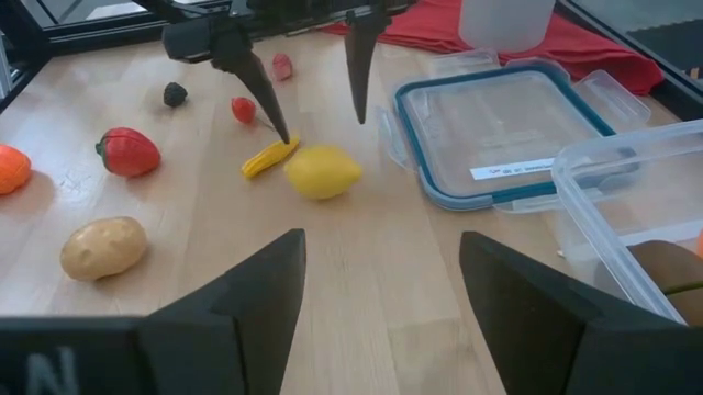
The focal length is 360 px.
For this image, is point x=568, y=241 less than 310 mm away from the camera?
yes
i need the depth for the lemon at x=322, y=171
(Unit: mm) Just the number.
272
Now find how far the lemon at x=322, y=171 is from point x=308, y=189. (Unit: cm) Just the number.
1.8
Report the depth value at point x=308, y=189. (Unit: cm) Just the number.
27.8
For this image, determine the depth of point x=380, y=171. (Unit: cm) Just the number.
30.8
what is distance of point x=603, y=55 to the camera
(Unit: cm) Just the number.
33.9
